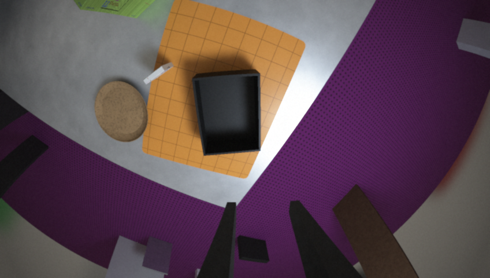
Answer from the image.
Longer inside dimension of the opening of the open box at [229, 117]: 5.7 in
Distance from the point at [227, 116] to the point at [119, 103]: 9.6 in
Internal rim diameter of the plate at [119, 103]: 5.5 in
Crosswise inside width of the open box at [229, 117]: 4.2 in
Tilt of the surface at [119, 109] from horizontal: 0°
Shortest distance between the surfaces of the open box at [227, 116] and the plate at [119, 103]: 4.4 in
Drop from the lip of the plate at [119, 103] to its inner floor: 0.4 in
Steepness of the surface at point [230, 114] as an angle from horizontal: 0°
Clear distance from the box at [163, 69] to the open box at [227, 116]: 1.9 in
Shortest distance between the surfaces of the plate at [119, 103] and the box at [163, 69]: 1.8 in
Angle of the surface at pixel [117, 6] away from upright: 0°
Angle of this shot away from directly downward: 29°
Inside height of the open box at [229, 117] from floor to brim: 2.0 in
